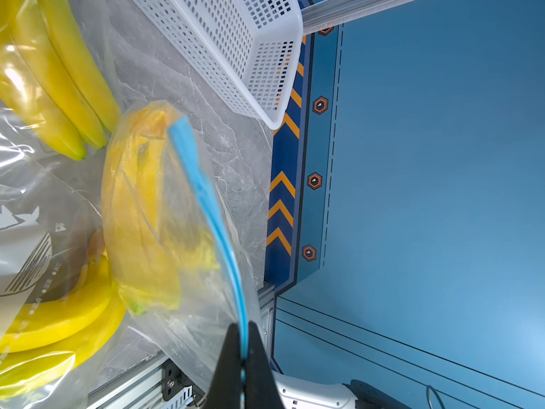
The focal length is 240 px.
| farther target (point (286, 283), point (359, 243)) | point (286, 283) |
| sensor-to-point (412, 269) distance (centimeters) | 59.1 |
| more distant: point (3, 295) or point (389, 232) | point (389, 232) |
